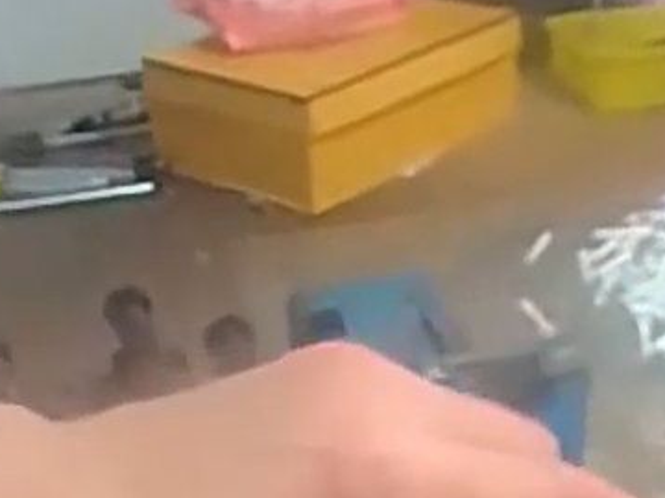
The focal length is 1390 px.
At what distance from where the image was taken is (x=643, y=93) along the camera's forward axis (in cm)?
121.5

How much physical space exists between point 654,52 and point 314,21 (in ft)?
1.007

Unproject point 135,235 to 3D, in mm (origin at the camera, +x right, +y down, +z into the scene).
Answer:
(-157, -11, 1113)

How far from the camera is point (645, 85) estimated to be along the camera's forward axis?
121.6 cm

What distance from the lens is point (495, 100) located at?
1.174 meters

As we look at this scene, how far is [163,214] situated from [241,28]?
0.555ft

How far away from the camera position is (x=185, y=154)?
1175 millimetres

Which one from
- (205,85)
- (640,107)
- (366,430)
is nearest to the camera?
(366,430)

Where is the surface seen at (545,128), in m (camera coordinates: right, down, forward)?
(0.184, -0.104, 1.197)

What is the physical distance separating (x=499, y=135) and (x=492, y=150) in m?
0.016

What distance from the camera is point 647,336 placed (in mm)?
912

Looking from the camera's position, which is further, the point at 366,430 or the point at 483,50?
the point at 483,50

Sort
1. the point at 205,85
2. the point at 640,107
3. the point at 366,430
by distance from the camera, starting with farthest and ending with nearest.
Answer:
the point at 640,107, the point at 205,85, the point at 366,430

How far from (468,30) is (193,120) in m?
0.239

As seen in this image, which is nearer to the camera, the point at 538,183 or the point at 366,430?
the point at 366,430

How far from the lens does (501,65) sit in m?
1.162

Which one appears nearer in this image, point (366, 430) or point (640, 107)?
point (366, 430)

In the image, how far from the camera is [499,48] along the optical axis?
115.5cm

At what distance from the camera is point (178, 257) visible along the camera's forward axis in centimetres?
113.8

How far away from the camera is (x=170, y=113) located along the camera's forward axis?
3.684 feet

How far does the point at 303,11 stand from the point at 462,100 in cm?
15.5

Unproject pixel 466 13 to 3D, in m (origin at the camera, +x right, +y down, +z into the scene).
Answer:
(0.112, -0.197, 1.157)

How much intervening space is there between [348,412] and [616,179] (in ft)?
3.300
